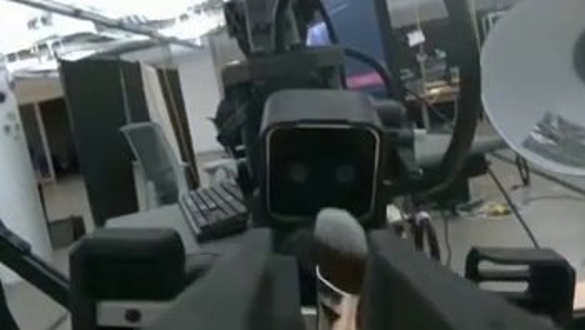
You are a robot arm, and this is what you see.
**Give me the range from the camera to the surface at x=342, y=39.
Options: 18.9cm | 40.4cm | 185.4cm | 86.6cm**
86.6cm

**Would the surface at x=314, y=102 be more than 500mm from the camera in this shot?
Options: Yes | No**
No

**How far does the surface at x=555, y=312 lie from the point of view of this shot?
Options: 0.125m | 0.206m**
0.206m

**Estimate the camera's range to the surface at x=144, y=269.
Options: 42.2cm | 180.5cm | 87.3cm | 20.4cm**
20.4cm

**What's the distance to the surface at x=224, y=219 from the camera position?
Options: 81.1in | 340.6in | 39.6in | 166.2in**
39.6in

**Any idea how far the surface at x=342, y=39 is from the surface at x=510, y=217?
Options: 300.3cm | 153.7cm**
300.3cm

